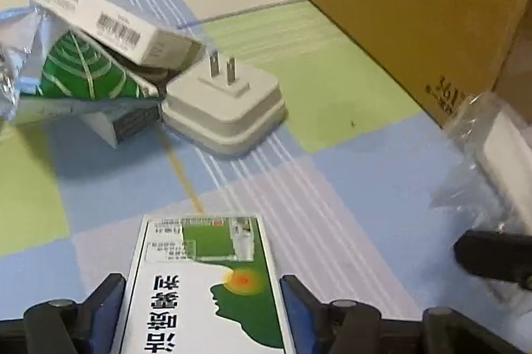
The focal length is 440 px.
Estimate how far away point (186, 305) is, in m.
0.127
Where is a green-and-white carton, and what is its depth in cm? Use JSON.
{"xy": [206, 273], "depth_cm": 13.9}
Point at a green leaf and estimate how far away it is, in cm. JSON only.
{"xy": [72, 78], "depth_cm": 22.5}
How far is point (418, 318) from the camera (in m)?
0.191
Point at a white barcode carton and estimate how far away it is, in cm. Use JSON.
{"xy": [112, 25], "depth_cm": 26.8}
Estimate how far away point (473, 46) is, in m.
0.219
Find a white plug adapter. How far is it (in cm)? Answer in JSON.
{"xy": [225, 108], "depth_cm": 25.2}
